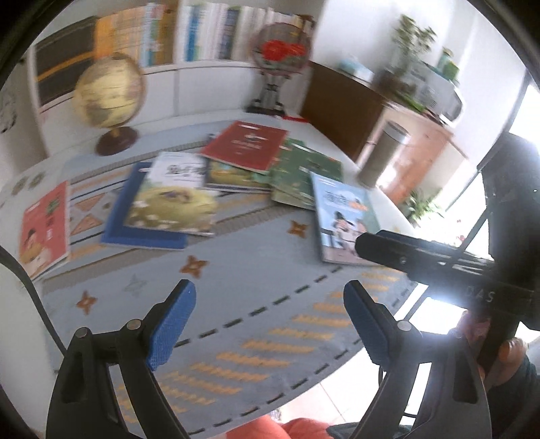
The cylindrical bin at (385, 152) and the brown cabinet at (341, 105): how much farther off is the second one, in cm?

16.2 centimetres

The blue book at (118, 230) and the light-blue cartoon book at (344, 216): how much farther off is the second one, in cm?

11.7 centimetres

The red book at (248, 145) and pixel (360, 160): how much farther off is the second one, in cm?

16.1 centimetres

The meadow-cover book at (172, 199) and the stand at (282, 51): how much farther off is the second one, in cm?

14.8 centimetres

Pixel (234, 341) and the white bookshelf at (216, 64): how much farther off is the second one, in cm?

26.3 centimetres

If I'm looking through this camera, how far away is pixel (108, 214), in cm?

31.8 centimetres

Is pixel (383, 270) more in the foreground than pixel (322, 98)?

yes

